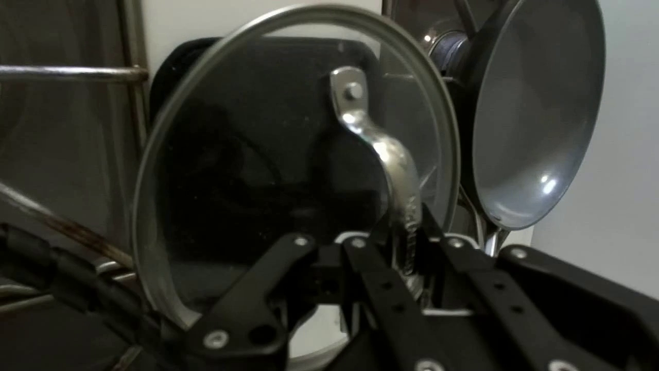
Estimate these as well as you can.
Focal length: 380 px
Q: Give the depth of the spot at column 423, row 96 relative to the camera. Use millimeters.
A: 183 millimeters
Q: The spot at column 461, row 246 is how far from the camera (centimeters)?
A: 12.5 centimeters
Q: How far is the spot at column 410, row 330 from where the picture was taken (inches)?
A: 3.1 inches
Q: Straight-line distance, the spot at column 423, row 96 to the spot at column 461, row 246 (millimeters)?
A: 86 millimeters
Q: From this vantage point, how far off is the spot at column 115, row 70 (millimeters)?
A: 198 millimeters
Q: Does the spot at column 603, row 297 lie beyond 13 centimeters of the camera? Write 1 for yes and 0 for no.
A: 0
